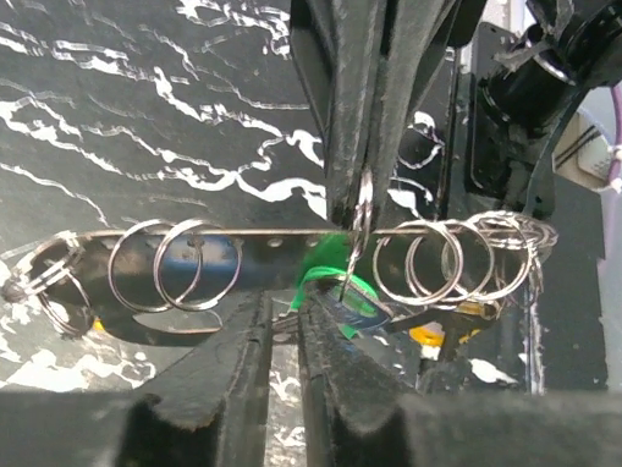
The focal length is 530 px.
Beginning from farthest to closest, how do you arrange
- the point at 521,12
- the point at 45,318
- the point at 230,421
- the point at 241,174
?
the point at 521,12, the point at 241,174, the point at 45,318, the point at 230,421

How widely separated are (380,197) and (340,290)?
0.028 meters

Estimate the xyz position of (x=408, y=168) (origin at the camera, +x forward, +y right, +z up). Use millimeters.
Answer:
(374, 68, 46)

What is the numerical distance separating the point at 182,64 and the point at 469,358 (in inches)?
10.43

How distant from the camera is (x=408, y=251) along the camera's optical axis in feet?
0.479

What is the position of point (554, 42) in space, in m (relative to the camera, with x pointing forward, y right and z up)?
(0.349, 0.158, 0.125)

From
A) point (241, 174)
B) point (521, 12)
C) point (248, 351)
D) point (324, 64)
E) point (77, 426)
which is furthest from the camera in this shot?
point (521, 12)

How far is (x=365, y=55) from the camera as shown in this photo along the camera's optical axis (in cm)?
12.5

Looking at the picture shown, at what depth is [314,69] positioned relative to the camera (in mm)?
165

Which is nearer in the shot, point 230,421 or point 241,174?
point 230,421

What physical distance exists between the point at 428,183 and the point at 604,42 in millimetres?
137

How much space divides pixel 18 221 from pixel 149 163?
7.8 cm

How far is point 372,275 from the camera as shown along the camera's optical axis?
0.147 metres

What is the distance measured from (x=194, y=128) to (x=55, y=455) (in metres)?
0.317

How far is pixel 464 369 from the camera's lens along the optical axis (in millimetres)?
310

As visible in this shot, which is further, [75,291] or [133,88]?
[133,88]

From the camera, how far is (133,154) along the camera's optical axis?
12.16 inches

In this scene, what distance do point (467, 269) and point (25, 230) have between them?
223 millimetres

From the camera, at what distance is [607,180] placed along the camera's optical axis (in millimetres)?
438

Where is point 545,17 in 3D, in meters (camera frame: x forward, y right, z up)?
(0.354, 0.155, 0.143)

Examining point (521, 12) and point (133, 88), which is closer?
point (133, 88)

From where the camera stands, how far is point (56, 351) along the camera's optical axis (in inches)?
9.52

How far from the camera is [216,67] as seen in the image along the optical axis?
36.4 centimetres
